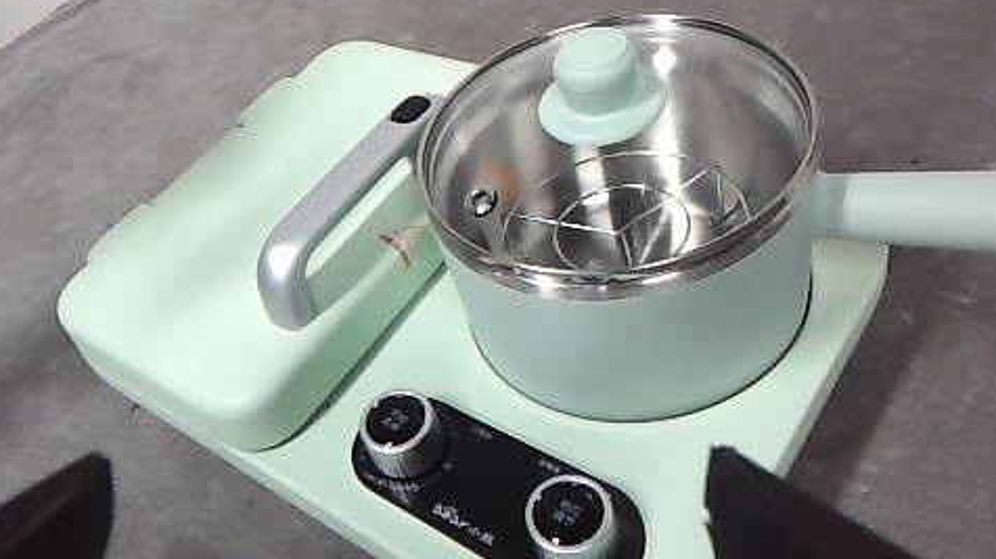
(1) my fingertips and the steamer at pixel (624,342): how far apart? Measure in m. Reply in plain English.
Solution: Measured at the fingertips, my distance to the steamer at pixel (624,342) is 0.241 metres.
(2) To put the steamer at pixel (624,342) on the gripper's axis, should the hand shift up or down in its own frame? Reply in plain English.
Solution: To aim directly at the steamer at pixel (624,342), the end effector must shift, in its own frame, down.
